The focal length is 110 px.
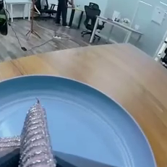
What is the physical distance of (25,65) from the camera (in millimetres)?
223

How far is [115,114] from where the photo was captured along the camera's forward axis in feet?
0.561

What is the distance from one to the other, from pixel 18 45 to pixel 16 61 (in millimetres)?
2080

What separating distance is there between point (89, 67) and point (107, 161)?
0.733ft

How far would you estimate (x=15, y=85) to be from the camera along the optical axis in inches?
5.26

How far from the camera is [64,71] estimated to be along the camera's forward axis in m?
0.252

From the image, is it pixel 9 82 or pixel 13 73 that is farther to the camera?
pixel 13 73

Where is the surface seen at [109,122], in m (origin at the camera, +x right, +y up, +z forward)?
(0.041, -0.055, 0.167)

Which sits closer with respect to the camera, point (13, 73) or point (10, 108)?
point (10, 108)

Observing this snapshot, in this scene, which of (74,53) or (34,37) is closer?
(74,53)

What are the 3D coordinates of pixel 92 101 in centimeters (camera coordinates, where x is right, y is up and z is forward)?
(1.4, -2.7, 17.8)

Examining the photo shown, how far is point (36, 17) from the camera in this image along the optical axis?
408.1cm

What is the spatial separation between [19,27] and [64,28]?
148.2 centimetres

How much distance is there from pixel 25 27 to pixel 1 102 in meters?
3.558

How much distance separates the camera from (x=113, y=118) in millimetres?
169

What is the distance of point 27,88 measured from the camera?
147 mm

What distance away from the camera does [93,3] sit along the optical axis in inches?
110.59
